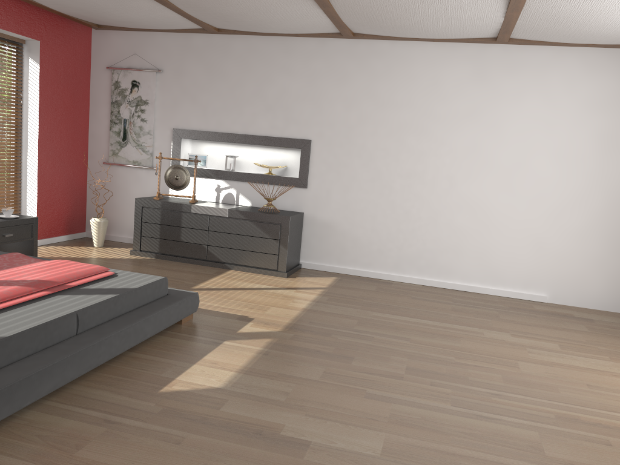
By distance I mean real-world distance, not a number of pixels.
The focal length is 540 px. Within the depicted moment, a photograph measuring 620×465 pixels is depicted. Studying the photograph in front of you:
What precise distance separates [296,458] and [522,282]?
3800mm

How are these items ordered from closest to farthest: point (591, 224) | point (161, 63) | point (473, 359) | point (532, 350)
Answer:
point (473, 359) → point (532, 350) → point (591, 224) → point (161, 63)

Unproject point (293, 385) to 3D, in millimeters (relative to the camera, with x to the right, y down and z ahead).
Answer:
(-84, 806, 2820)

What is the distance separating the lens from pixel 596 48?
4.88 m

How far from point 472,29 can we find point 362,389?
10.3ft

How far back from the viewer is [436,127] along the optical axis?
5.31 m

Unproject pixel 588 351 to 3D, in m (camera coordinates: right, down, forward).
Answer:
(1.99, 0.85, 3.84)

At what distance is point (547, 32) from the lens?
4289 millimetres

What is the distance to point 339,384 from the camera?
2894 millimetres

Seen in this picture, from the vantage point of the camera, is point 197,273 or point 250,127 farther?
point 250,127

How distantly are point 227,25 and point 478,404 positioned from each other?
13.1ft

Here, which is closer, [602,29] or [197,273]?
[602,29]

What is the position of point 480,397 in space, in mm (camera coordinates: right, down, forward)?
(916, 887, 2887)

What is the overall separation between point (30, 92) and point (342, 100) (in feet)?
10.5

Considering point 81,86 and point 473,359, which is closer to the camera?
point 473,359

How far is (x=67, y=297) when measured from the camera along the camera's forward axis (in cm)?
296

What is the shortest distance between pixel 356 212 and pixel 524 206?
1632 millimetres

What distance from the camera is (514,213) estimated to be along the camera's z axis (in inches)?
205

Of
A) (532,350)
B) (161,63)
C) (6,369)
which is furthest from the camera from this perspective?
(161,63)

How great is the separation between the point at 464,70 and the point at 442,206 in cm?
133

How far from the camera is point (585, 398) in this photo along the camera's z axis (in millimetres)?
3006

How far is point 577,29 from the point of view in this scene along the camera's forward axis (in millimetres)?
4054

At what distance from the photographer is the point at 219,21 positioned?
16.1ft
